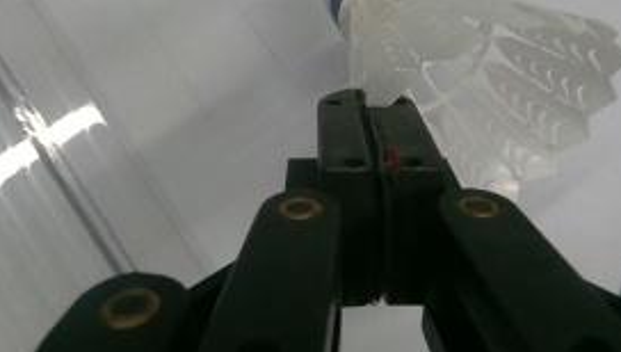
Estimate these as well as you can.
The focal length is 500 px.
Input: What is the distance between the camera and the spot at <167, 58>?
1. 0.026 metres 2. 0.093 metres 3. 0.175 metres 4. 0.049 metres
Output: 3
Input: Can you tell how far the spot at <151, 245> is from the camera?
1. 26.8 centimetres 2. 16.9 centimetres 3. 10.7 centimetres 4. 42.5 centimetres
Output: 2
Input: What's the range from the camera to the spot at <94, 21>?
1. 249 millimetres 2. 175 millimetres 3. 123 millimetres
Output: 2
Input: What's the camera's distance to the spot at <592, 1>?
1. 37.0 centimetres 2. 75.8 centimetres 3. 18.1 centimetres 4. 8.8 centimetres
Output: 3
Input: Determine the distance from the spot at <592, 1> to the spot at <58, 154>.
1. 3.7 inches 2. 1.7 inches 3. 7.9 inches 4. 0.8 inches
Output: 3
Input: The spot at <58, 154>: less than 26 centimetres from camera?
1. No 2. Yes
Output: 2
